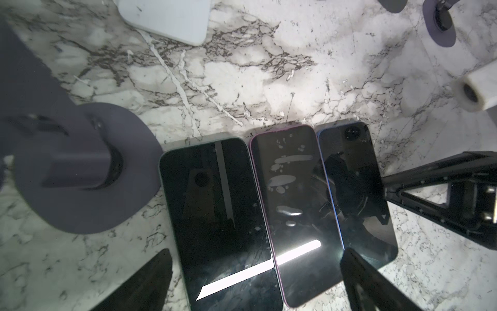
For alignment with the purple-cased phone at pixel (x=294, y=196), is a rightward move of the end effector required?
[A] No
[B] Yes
[B]

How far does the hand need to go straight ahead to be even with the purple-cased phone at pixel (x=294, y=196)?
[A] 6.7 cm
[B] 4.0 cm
[A]

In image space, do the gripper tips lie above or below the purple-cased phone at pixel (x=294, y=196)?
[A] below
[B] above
[A]

